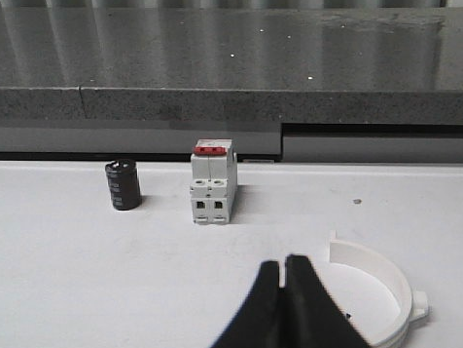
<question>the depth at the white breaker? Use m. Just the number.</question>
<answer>0.461</answer>
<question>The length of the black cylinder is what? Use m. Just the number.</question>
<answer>0.052</answer>
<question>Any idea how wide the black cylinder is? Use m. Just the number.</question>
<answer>0.028</answer>
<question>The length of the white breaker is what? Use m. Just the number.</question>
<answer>0.082</answer>
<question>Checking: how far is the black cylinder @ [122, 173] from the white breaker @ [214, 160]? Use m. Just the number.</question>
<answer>0.097</answer>
